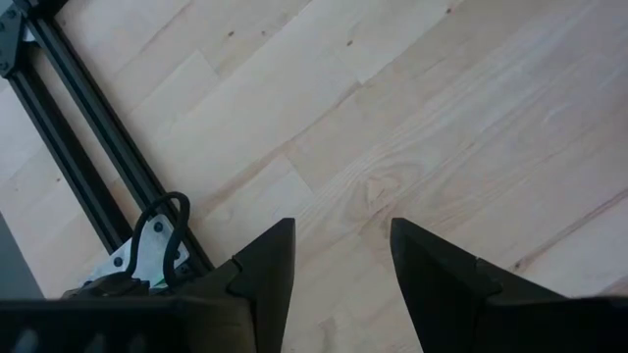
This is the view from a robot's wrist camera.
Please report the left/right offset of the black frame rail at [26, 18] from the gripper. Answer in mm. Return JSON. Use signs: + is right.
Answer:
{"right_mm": -321}
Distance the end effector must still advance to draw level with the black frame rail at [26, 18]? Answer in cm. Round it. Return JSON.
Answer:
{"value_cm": 28}
